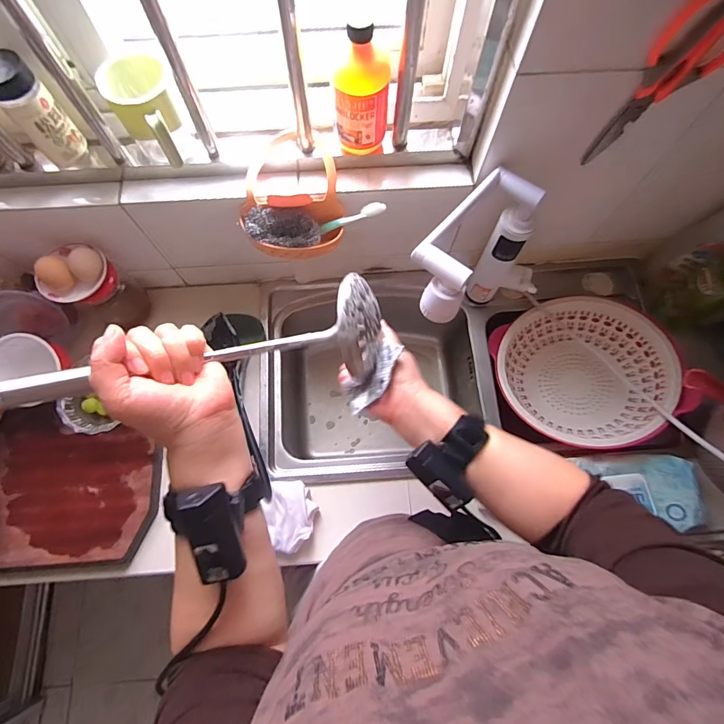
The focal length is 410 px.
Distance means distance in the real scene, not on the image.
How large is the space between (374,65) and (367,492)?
600 mm

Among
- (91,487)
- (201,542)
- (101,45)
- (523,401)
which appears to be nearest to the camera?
(201,542)

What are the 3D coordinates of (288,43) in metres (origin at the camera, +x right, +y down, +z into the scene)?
(-0.079, -0.343, 0.437)

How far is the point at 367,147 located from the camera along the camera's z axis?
54.6 cm

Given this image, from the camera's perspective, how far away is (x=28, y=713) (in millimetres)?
1164

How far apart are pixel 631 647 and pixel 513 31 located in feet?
1.78

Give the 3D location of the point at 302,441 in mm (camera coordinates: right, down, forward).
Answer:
(-128, 170, 873)

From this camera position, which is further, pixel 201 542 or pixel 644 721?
pixel 201 542

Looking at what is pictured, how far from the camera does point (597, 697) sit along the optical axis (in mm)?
192

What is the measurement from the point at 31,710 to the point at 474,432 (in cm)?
160.5

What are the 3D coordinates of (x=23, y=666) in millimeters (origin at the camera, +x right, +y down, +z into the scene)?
(-1000, 902, 1202)

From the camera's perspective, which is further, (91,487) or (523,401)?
(523,401)

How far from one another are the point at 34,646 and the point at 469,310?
5.281 feet

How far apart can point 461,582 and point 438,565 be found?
0.03 m

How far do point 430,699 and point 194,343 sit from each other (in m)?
0.28

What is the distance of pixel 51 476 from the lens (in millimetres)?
681

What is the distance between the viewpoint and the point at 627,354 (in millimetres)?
774

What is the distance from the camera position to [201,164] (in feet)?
1.92

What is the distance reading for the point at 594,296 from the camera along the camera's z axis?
2.552 ft

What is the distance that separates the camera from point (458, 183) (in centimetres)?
59.5

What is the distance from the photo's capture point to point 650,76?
1.421ft

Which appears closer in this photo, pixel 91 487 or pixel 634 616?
pixel 634 616

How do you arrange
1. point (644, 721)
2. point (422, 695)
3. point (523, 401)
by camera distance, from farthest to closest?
point (523, 401) > point (422, 695) > point (644, 721)
